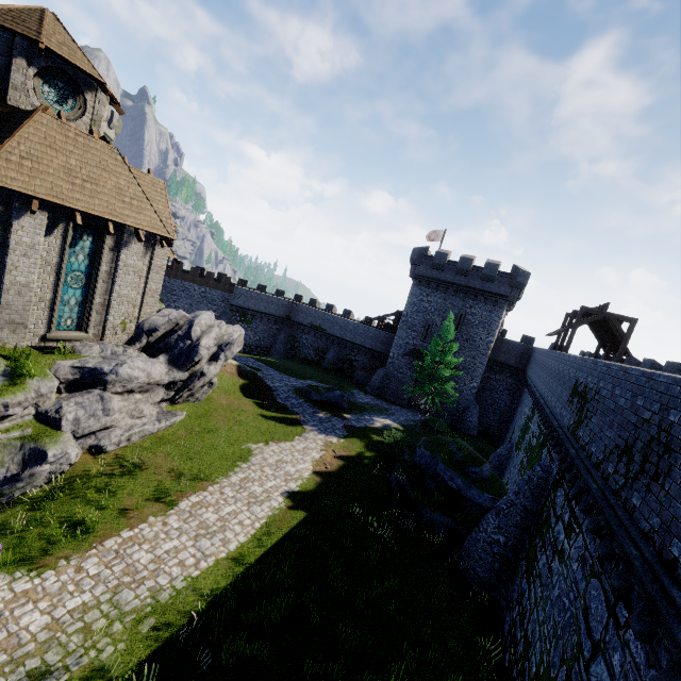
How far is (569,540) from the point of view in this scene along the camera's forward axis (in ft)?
30.0

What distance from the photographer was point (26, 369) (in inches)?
488

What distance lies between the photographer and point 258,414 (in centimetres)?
2369

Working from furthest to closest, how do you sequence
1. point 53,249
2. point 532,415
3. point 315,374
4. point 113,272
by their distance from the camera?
1. point 315,374
2. point 532,415
3. point 113,272
4. point 53,249

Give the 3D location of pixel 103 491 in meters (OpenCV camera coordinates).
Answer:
(-8.49, 5.40, 12.21)

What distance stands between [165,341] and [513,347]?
3251 centimetres

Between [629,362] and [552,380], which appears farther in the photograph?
[629,362]

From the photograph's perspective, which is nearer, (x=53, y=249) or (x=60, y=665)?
(x=60, y=665)

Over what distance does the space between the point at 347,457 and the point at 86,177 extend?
64.6ft

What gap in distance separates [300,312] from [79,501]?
37.3 meters

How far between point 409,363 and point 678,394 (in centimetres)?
3258

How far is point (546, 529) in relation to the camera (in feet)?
37.5

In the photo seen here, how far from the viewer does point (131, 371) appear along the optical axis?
49.2 ft

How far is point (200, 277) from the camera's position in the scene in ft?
157

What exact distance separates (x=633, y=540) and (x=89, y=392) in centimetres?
1703

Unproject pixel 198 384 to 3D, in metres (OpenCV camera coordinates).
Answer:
(-8.04, 2.50, 19.28)

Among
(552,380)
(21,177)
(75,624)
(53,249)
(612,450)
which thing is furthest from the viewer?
(552,380)

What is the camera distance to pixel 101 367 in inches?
563

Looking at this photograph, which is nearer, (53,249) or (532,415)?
(53,249)

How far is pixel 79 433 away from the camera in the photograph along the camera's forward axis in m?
13.2

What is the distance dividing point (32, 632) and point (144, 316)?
52.4ft

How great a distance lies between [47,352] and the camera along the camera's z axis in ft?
46.5

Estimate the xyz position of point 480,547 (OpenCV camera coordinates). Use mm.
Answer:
(5882, 8699, 14312)
